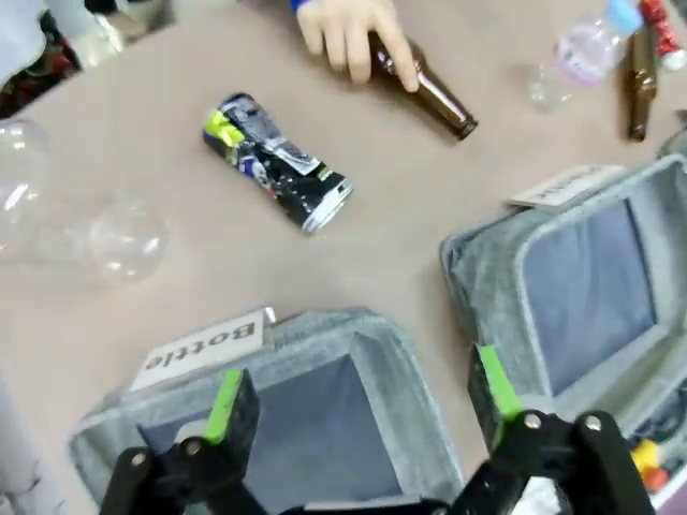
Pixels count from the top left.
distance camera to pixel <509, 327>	25.3 cm
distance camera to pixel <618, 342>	35.8 cm
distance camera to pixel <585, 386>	34.3 cm
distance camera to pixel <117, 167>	32.0 cm
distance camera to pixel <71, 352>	30.2 cm
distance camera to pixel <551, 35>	38.7 cm
